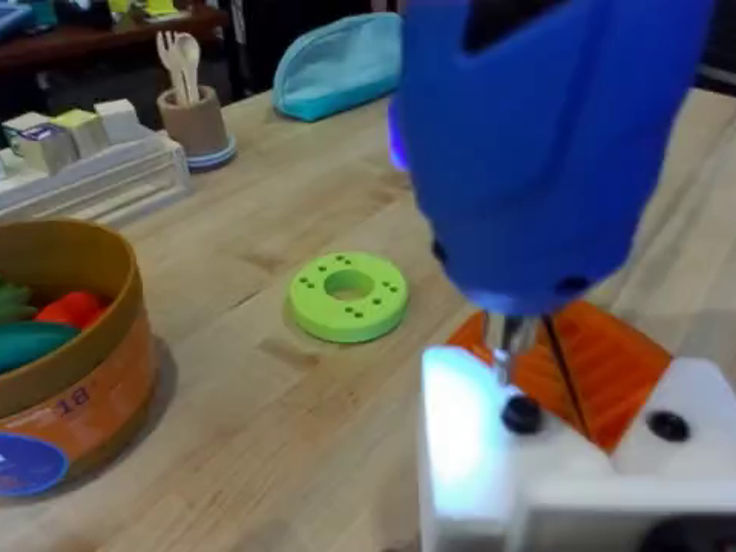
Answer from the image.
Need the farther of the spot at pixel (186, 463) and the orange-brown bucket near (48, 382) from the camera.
The farther one is the spot at pixel (186, 463).
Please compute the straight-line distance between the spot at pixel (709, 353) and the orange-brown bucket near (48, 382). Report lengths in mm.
~413 mm
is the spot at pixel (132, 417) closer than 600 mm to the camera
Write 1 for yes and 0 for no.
1
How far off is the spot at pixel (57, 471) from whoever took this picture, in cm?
About 30.0 cm from the camera.
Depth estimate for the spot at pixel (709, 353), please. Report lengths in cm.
Looks like 39.0 cm.
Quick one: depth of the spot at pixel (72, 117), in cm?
51.1 cm or so.
